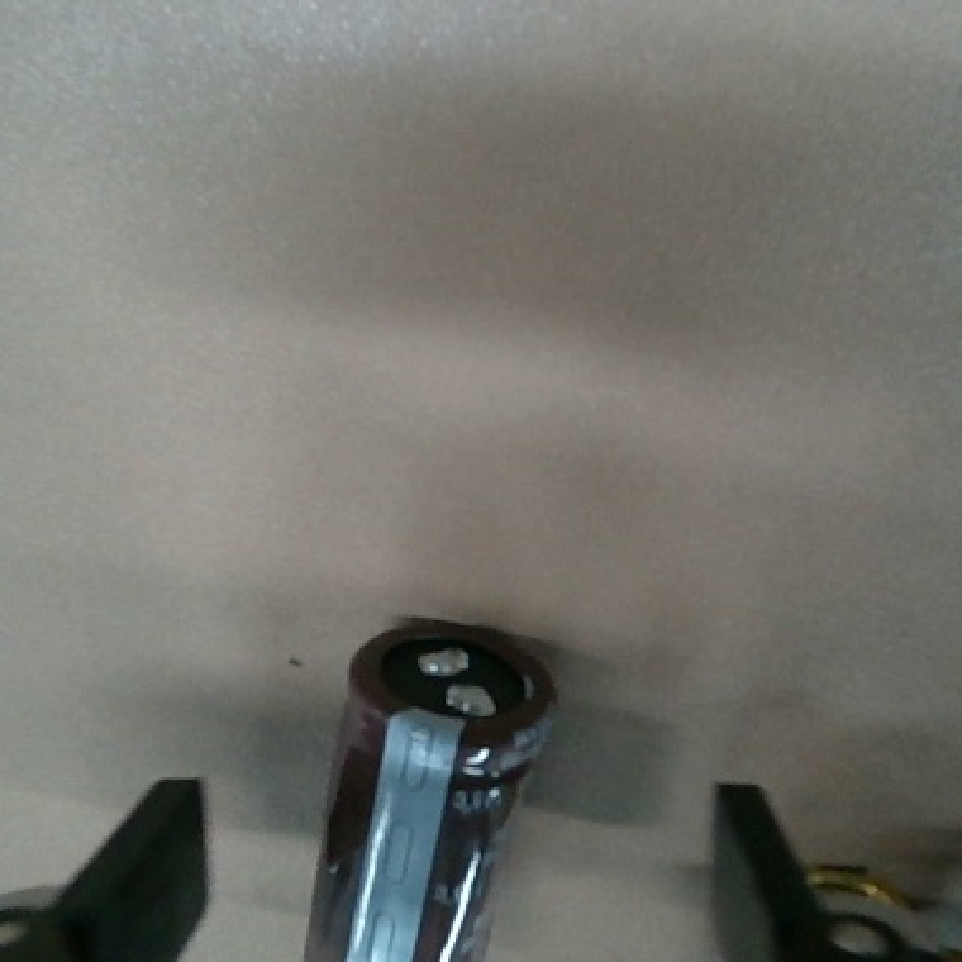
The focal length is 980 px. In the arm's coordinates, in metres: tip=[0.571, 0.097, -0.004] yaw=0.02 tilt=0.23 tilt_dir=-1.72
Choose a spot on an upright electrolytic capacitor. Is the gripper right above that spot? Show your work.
Upright electrolytic capacitor: pixel (424, 839)
Going straight down, the gripper lands at: (457, 847)
Error right in the picture ~ -0.002 m
Error up in the picture ~ 0.020 m
Picture right, in the arm's axes = (cos(yaw), sin(yaw)) = (cos(0.02), sin(0.02)) = (1.000, 0.020)
Picture up, in the arm's axes = (-sin(yaw), cos(yaw)) = (-0.020, 1.000)
Move = error right * picture right + error up * picture up = -0.002 * (1.000, 0.020) + 0.020 * (-0.020, 1.000) = (-0.002, 0.020) m
Target = tip + move = (0.571, 0.097) + (-0.002, 0.020) = (0.569, 0.117) m
Distance to move = sqrt((-0.002)**2 + 0.020**2) = 0.02010 m
Lined up (within 0.02 m)? 0.02010 >= 0.02, so no
